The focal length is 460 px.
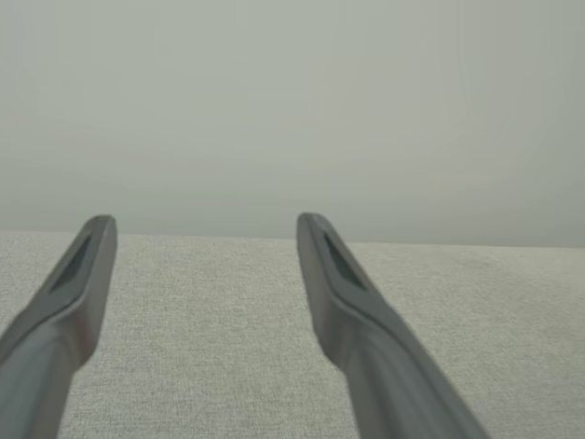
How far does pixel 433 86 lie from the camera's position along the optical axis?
2.094ft

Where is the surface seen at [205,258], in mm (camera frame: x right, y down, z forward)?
(-81, 37, 422)

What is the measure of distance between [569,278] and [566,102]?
0.298m

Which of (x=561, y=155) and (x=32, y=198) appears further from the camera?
(x=561, y=155)

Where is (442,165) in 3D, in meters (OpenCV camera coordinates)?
(0.205, -0.078, 0.695)

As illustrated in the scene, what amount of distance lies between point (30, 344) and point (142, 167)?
1.689 feet

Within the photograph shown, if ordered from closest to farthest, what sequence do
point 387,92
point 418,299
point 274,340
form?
point 274,340 < point 418,299 < point 387,92

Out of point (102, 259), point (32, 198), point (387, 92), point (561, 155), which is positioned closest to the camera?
point (102, 259)

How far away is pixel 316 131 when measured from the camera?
61.6 cm

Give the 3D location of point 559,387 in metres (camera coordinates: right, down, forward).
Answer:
(0.183, 0.116, 0.363)

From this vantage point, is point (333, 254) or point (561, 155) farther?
point (561, 155)

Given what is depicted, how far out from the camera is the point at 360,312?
8.7 cm

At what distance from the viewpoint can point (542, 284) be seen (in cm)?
50.6

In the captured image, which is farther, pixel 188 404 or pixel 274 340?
pixel 274 340

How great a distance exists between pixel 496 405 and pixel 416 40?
0.438m

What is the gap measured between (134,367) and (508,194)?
0.639m

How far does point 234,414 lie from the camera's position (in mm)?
272

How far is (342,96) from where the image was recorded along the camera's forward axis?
0.605 m

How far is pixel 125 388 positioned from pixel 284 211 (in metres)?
0.415

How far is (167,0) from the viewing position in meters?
0.480

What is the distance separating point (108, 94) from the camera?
0.500 m

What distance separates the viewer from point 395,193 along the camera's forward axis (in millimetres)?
695

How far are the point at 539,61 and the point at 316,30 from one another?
12.30 inches
